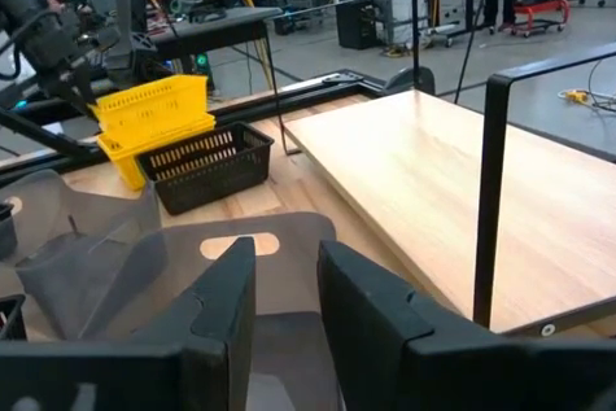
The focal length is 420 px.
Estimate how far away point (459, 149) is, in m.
0.437
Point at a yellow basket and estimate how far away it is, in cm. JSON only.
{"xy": [164, 105], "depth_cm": 56.5}
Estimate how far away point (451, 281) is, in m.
0.263
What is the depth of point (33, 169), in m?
0.701
